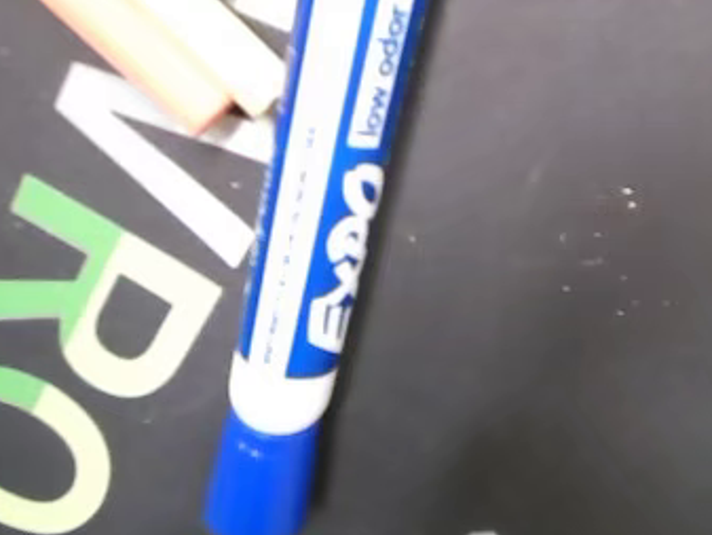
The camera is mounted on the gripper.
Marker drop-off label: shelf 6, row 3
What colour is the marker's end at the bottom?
It is blue.
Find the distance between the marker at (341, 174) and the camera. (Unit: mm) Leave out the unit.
101
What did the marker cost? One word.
Unknown
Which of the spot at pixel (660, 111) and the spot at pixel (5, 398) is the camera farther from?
spot at pixel (5, 398)
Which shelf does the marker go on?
Shelf 6
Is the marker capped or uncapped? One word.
Capped
